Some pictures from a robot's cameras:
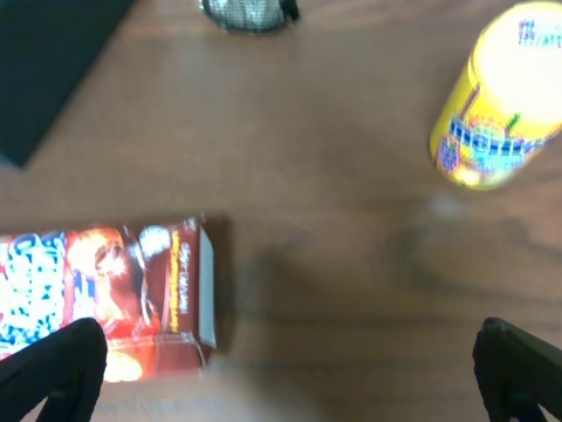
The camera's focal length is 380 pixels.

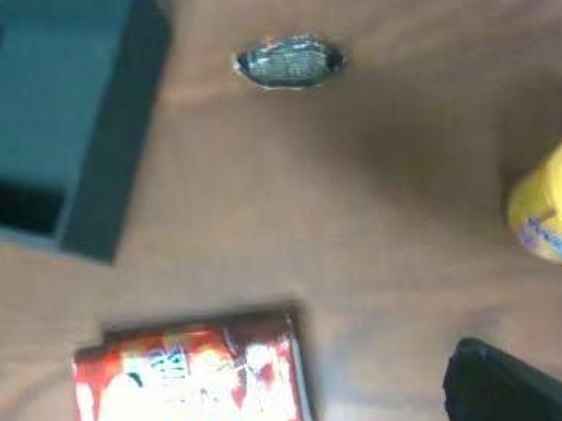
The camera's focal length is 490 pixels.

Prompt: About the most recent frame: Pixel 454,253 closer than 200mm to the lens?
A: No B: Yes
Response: A

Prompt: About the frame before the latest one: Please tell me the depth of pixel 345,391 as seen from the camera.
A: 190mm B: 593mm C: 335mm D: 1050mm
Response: A

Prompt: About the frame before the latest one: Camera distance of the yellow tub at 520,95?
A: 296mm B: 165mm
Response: B

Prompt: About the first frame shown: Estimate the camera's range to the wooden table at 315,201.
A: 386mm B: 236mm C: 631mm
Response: B

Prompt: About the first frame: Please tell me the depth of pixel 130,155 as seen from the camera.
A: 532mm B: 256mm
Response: B

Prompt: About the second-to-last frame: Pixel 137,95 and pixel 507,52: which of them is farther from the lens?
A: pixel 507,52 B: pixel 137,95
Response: B

